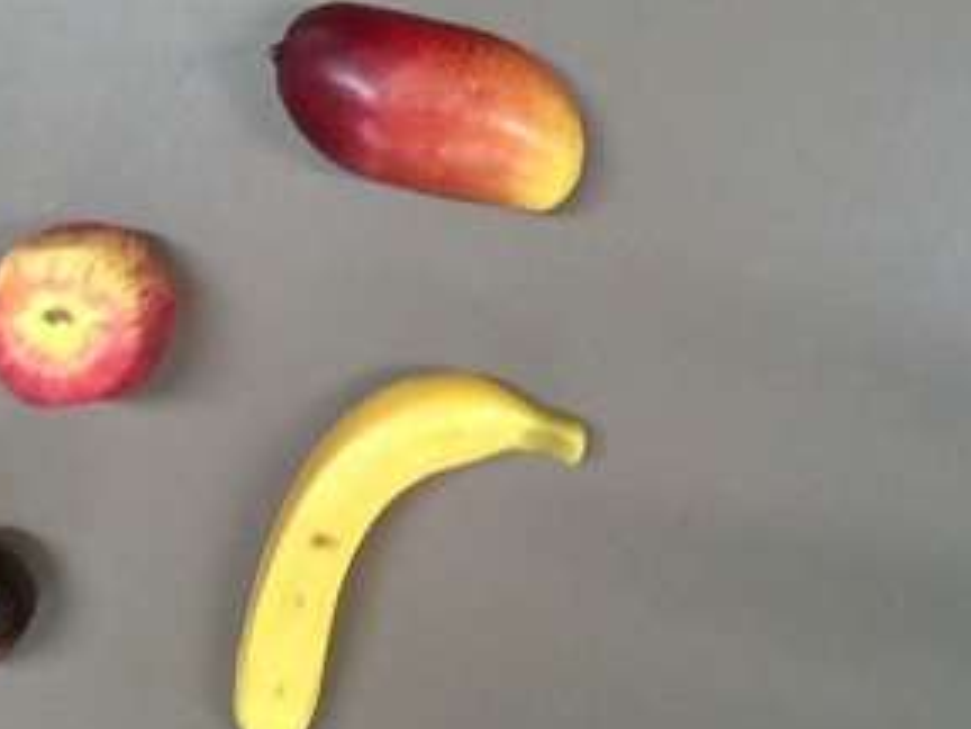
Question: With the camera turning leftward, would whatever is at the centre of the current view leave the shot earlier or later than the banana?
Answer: earlier

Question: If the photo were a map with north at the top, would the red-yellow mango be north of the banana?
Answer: yes

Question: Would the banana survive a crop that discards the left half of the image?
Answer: no

